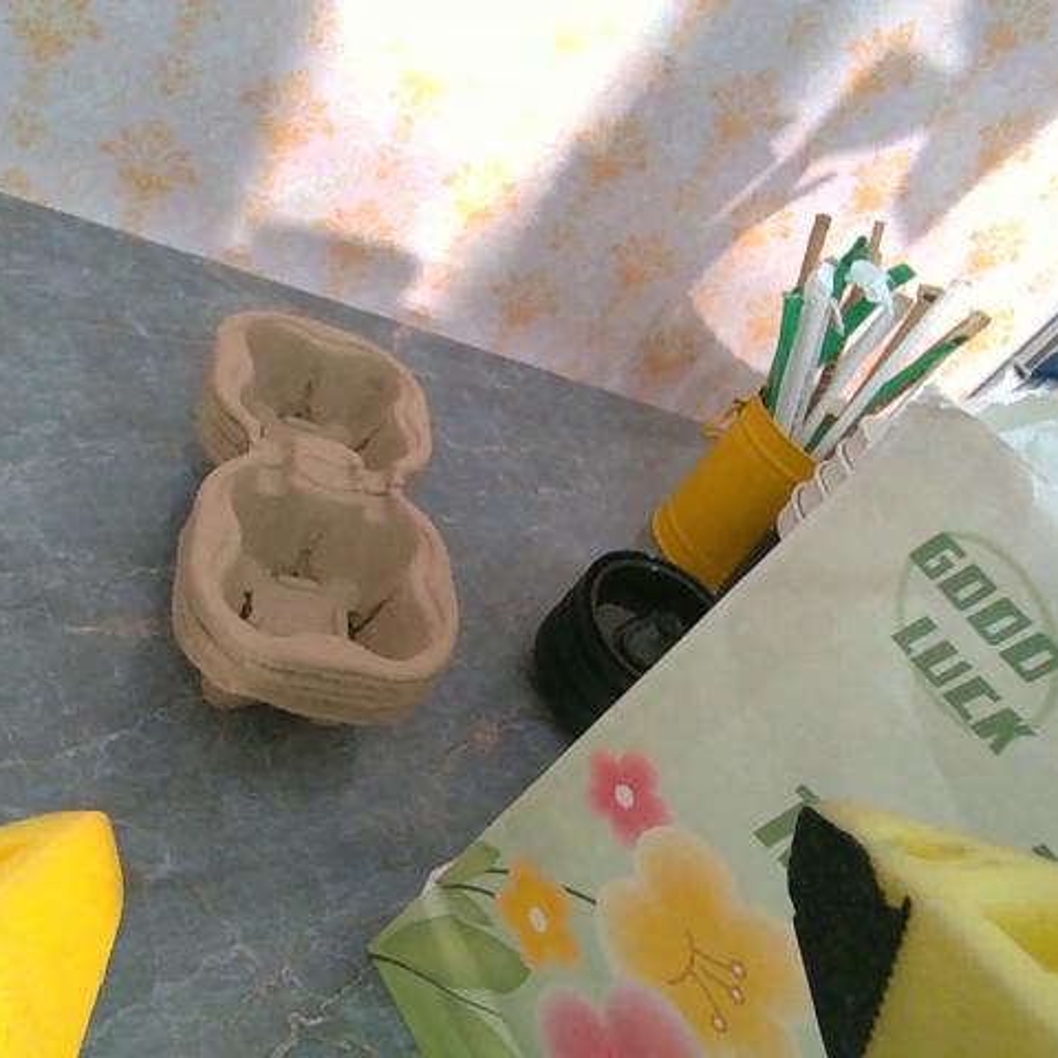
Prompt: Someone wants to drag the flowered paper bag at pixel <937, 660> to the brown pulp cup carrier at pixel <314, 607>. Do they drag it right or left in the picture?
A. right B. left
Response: B.

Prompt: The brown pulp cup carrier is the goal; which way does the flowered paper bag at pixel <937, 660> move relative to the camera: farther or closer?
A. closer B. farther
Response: B.

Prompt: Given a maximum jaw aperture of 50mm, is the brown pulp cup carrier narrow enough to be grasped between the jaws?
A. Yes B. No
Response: B.

